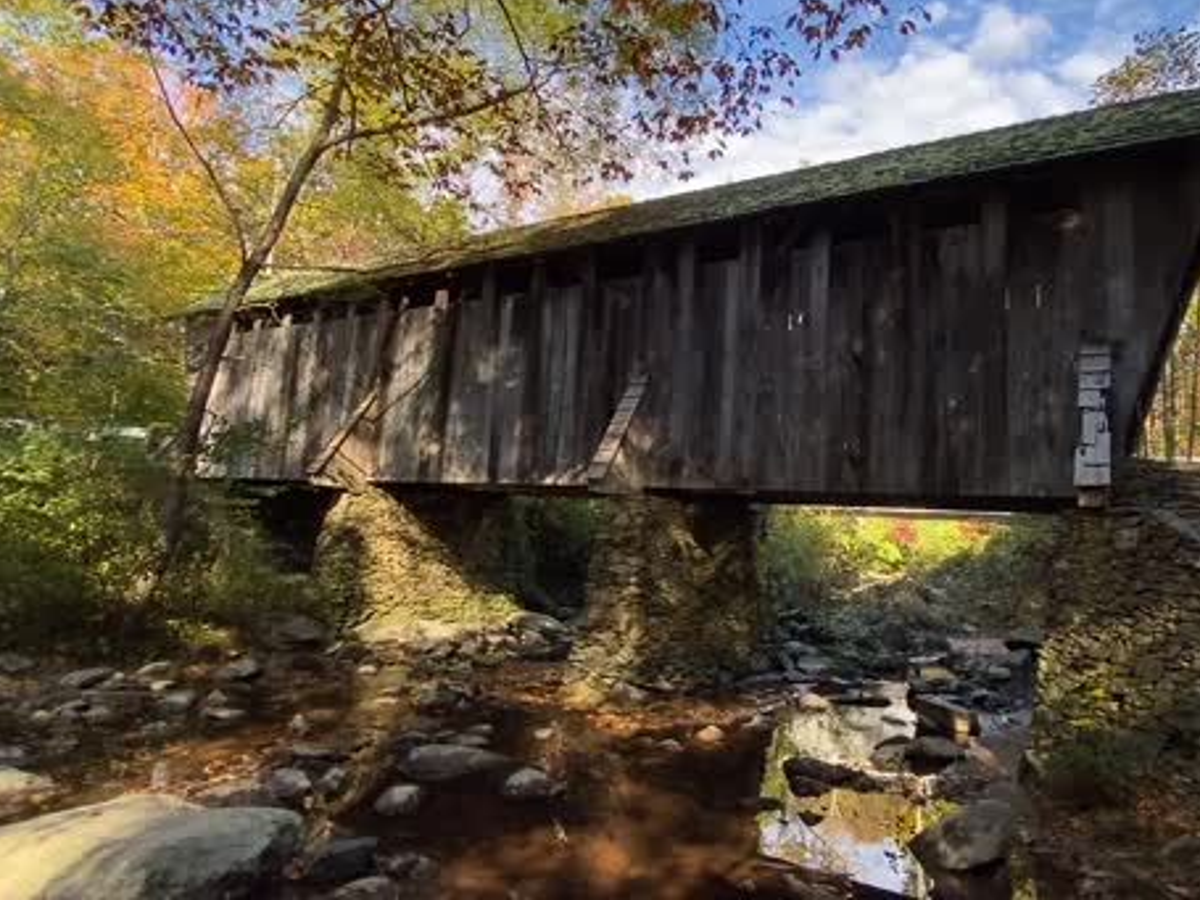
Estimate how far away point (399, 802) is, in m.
5.84
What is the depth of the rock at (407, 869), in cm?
483.8
